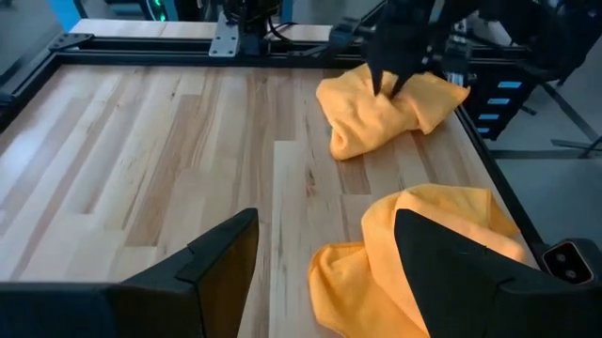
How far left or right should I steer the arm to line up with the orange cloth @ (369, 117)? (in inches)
Approximately 3.4 in to the right.
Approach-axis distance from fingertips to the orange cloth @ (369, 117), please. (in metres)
Around 0.356 m forward.
